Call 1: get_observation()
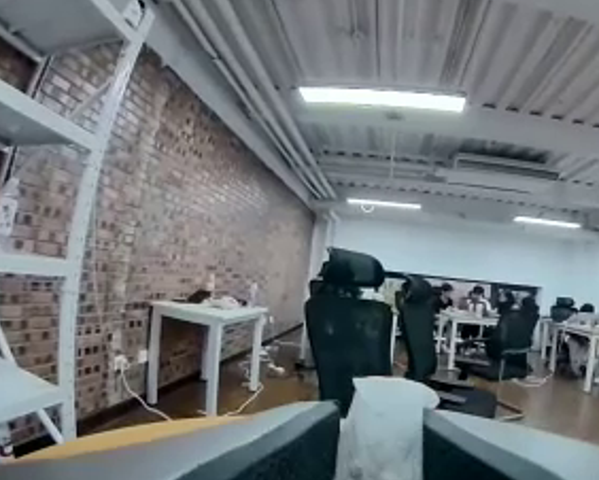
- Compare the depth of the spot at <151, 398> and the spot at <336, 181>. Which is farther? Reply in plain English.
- The spot at <336, 181>.
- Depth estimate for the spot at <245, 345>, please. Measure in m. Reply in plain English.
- Depth: 3.78 m.
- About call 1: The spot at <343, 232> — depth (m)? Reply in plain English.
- 4.91 m or so.
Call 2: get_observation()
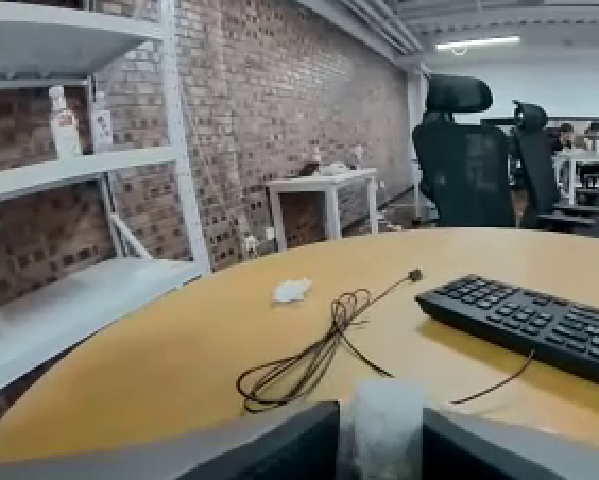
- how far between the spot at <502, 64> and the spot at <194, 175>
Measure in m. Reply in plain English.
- approx 4.58 m
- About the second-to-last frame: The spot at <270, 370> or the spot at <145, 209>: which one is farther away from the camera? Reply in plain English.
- That would be the spot at <270, 370>.
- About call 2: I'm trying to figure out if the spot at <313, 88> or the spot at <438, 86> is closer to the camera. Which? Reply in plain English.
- That's the spot at <438, 86>.
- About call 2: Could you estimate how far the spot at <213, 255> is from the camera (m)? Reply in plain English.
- Somewhere near 2.06 m.
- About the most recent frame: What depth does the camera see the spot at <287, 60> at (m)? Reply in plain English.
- About 2.54 m.
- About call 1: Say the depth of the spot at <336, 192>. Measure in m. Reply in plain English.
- Around 4.97 m.
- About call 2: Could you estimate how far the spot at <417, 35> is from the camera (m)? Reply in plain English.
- About 4.35 m.
